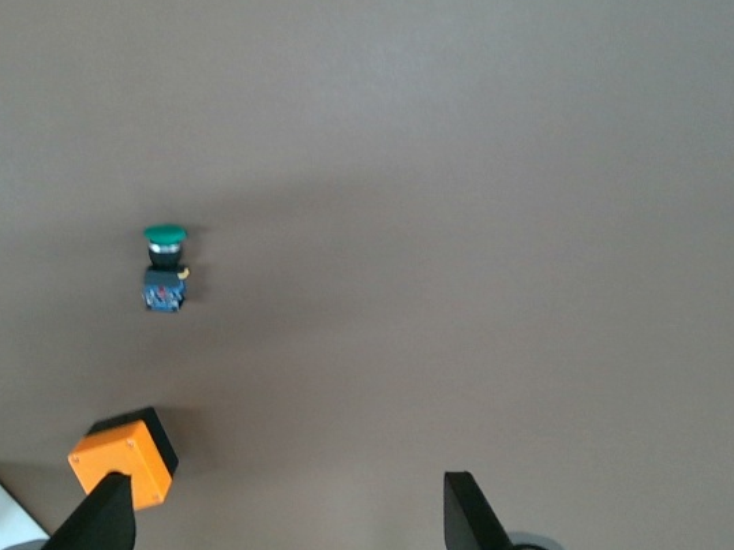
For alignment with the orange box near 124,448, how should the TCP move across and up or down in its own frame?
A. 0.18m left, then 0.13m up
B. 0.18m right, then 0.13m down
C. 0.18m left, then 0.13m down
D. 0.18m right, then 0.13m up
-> C. 0.18m left, then 0.13m down
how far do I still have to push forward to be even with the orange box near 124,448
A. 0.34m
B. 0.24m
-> A. 0.34m
